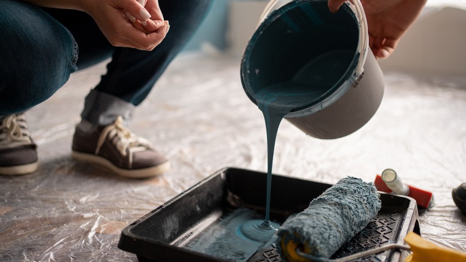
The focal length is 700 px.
Judging by eye, the white shoe sole located at (120,170) is one hundred sixty-eight centimetres from the camera.
In terms of distance to the camera, between the pouring paint stream and the gray roller nap the larger belongs to the pouring paint stream.
In this photo, of the point at (34,43) and the rolled-up jean cuff, the one closer to the camera is the point at (34,43).
Given the point at (21,222) and the point at (17,138), the farther one from the lens is the point at (17,138).
